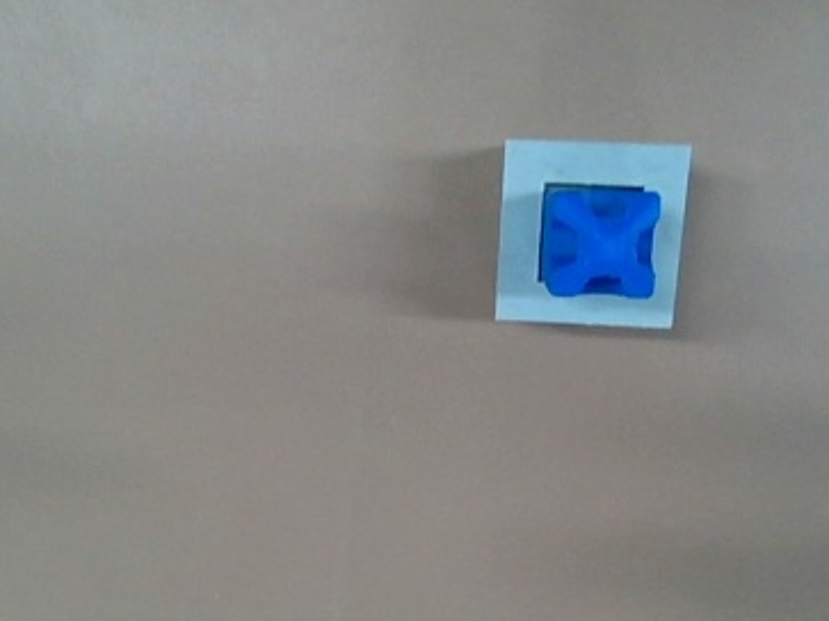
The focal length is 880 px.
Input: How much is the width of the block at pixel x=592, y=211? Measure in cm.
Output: 8.9 centimetres
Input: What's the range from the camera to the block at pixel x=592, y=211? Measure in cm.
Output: 38.7 centimetres
